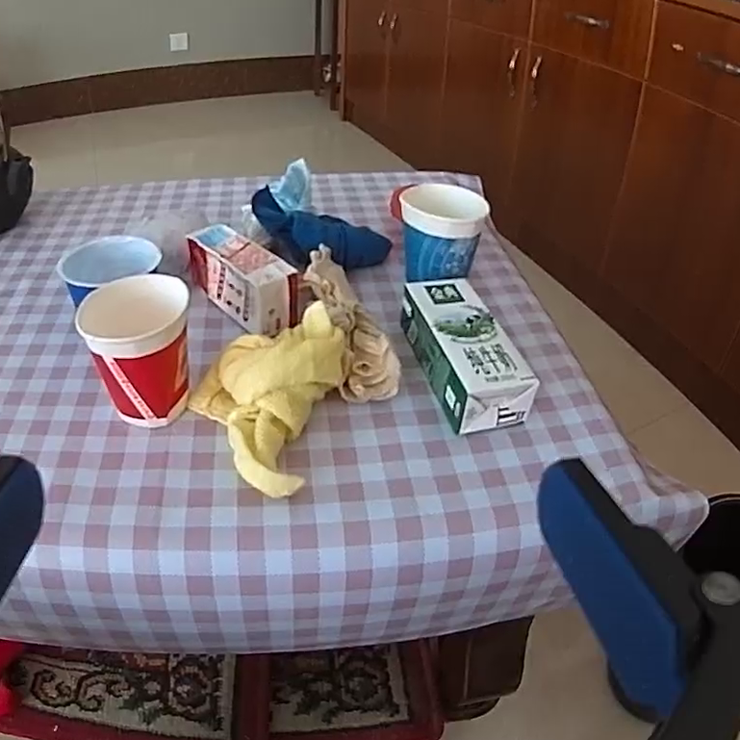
1. Relative to the blue rag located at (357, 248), does the red paper cup located at (133, 321) belong to the foreground or the background of the shot?
the foreground
2. If the red paper cup located at (133, 321) and the blue-white cup located at (443, 217) were packed into a tray keeping their left-to-right order from the photo, which end would the blue-white cup located at (443, 217) go in, right or left?
right
3. A robot computes the horizontal offset from the blue rag to the red paper cup located at (133, 321) in image pixels, with x increasing rightward. Is that offset negative or positive?
negative
4. Moving straight from the camera at a steady speed, which of the blue rag or the red paper cup located at (133, 321) would be reached sooner?
the red paper cup
